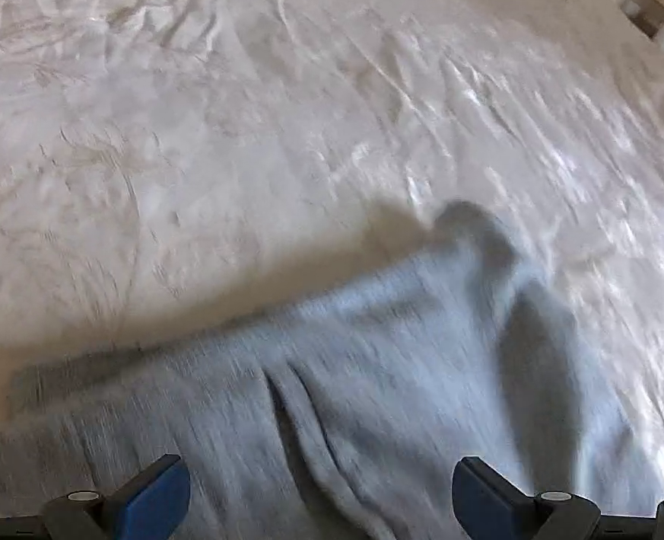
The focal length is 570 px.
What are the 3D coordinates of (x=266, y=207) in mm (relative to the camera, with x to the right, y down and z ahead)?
(-32, -31, 278)

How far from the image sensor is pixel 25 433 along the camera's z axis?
0.442ft

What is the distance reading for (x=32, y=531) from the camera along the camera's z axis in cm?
8.0

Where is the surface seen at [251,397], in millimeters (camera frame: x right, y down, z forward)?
(-26, 41, 182)

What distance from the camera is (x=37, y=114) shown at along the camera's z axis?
26.7 centimetres

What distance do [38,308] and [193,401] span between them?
0.257 ft

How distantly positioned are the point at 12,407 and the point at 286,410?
0.310ft

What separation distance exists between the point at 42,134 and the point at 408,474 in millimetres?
235

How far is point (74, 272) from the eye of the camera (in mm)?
213

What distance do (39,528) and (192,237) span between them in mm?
177

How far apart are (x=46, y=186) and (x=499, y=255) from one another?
223 mm

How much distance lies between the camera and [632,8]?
4.532 ft

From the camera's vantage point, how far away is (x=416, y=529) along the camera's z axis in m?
0.173

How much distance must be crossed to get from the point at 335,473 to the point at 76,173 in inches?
7.13

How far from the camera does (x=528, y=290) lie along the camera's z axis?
0.276 m

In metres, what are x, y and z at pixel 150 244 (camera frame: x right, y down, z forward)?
(-0.078, -0.012, 0.237)

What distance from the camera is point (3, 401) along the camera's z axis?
0.167 meters

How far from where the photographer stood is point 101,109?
285 mm
